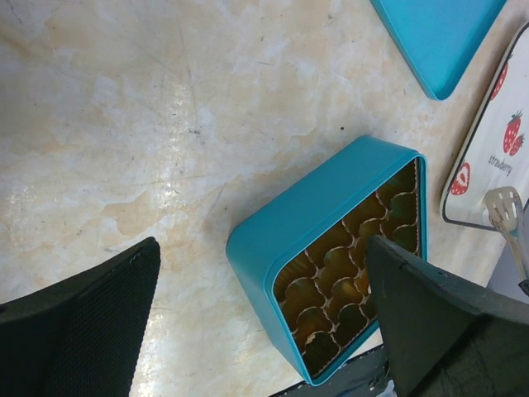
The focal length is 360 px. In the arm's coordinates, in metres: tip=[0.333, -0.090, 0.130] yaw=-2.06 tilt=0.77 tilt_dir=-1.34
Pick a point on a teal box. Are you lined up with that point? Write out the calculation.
Teal box: at (275, 236)
Spot straight below the gripper: (161, 174)
Error right in the image: about 0.068 m
Error up in the image: about -0.051 m
Image right, in the arm's axes = (cos(yaw), sin(yaw)) = (cos(-2.06), sin(-2.06)) = (-0.470, -0.883)
Image up, in the arm's axes = (-sin(yaw), cos(yaw)) = (0.883, -0.470)
Move = error right * image right + error up * image up = 0.068 * (-0.470, -0.883) + (-0.051) * (0.883, -0.470) = (-0.077, -0.036) m
Target = tip + move = (0.333, -0.090) + (-0.077, -0.036) = (0.256, -0.126) m
Distance to move = sqrt((-0.077)^2 + (-0.036)^2) = 0.085 m
Lined up (within 0.02 m)? 0.085 >= 0.02, so no
